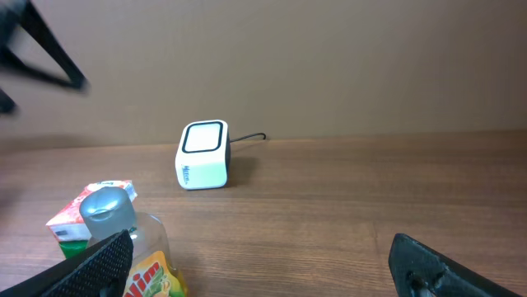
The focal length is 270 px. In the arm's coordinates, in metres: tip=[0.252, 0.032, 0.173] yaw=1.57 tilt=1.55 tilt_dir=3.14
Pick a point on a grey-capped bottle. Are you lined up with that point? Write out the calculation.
Grey-capped bottle: at (109, 214)
Going straight down, the gripper lands: below the picture
Error right in the picture ≈ -0.103 m
Error up in the picture ≈ 0.067 m
Picture right, in the arm's axes = (cos(yaw), sin(yaw)) = (cos(1.57), sin(1.57)) = (0.001, 1.000)
Picture up, in the arm's axes = (-sin(yaw), cos(yaw)) = (-1.000, 0.001)
Move = error right × picture right + error up × picture up = -0.103 × (0.001, 1.000) + 0.067 × (-1.000, 0.001) = (-0.067, -0.103) m
Goal = tip + move = (0.252, 0.032) + (-0.067, -0.103) = (0.185, -0.071) m
Length of the move = √((-0.067)² + (-0.103)²) = 0.123 m
Lined up (within 0.02 m)? 0.123 ≥ 0.02, so no
